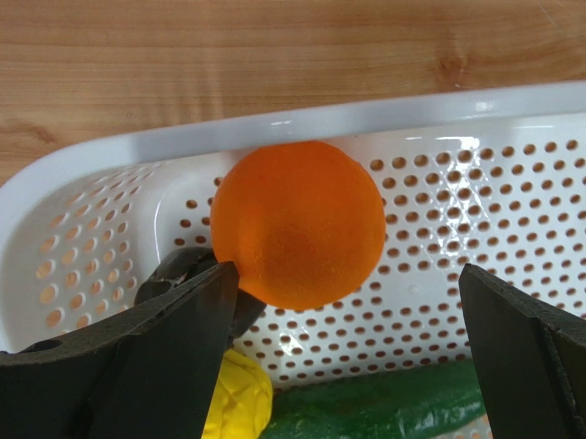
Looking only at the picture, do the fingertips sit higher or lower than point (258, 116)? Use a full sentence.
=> In the picture, the fingertips appear lower than point (258, 116).
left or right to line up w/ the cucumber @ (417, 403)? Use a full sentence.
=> To center on the cucumber @ (417, 403), the arm must translate right.
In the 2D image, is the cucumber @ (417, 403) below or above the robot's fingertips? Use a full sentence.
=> The cucumber @ (417, 403) appears below the robot's fingertips in the 2D image.
